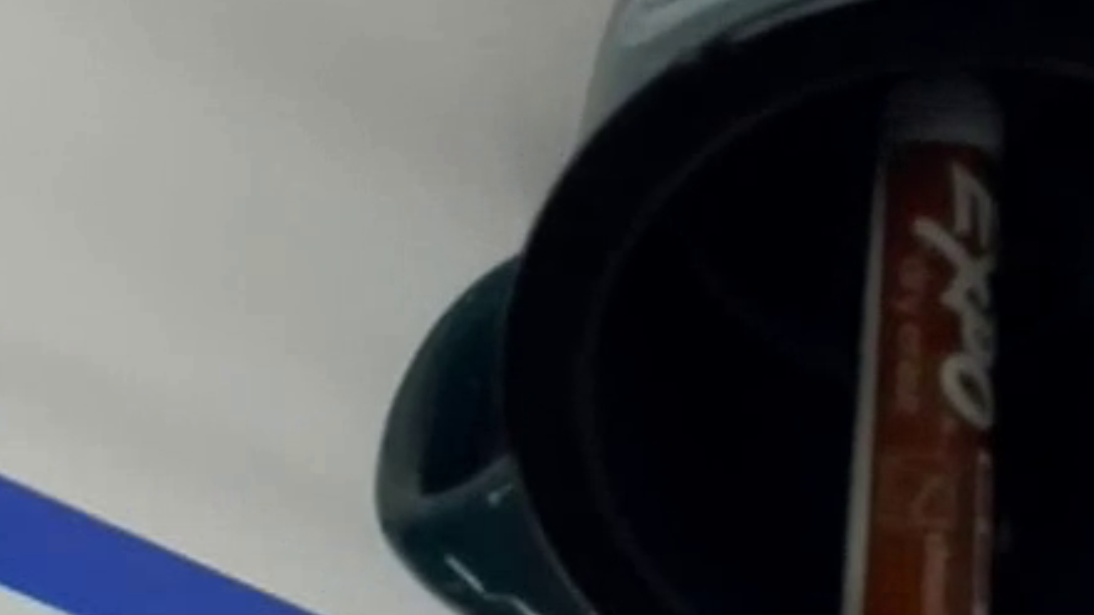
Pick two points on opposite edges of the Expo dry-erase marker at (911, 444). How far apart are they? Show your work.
Actual span ≈ 1.6 cm
Edge pixels: (853, 443), (990, 447)
Span in the image = √((990 − 853)² + (447 − 443)²) = 137 px
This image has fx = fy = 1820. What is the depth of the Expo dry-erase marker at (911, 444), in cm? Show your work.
Depth = focal length × actual span ÷ span in the image = 1820 × 1.6 ÷ 137 = 21.3 cm
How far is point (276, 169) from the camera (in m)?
0.282
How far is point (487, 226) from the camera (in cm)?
28.8
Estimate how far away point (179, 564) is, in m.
0.329
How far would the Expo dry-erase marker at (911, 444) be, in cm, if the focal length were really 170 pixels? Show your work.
Depth = focal length × actual span ÷ span in the image = 170 × 1.6 ÷ 137 = 2.0 cm
